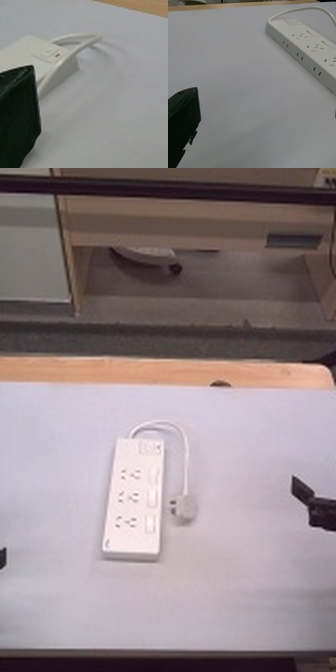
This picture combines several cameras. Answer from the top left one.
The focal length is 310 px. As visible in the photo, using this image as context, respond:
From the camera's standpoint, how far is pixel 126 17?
0.469 metres

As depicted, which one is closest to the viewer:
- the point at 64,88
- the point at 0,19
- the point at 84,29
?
the point at 64,88

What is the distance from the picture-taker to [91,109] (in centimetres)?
33.1

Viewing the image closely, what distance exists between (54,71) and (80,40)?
94mm

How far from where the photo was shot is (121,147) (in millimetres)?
287

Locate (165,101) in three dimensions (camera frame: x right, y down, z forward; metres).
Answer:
(0.086, 0.019, 0.320)

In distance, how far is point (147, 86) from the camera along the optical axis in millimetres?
343

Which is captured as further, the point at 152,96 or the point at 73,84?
the point at 73,84

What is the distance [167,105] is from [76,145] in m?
0.099

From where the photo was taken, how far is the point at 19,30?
1.595 feet

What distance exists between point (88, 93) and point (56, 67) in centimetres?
4.7

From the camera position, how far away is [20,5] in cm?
55.4

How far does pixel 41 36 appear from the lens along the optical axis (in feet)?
1.514

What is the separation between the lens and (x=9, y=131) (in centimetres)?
8.2

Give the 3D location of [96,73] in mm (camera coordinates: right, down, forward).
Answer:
(16, -13, 376)

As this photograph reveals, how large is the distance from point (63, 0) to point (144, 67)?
24.2 cm

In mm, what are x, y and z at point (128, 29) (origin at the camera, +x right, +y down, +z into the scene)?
(65, -80, 443)

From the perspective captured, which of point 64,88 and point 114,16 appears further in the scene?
point 114,16

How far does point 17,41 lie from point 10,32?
3.21 inches

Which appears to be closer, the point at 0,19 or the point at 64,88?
the point at 64,88

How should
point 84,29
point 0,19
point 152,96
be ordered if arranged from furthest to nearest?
point 0,19 > point 84,29 > point 152,96

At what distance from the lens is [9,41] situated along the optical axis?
0.463 m

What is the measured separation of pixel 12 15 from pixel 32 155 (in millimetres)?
298
